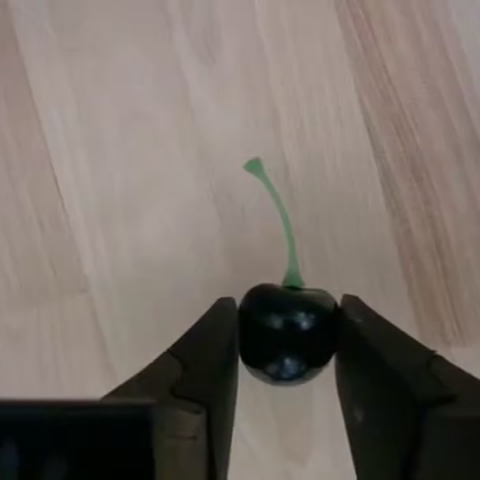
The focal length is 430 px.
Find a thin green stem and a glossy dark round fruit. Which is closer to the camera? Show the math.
Thin green stem: pixel (254, 167), depth ≈ 12.7 cm
Glossy dark round fruit: pixel (288, 315), depth ≈ 9.7 cm
Comparison: 9.7 < 12.7
Closer to the camera: glossy dark round fruit
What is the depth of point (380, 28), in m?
0.12
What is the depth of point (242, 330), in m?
0.10
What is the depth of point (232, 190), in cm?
12.8
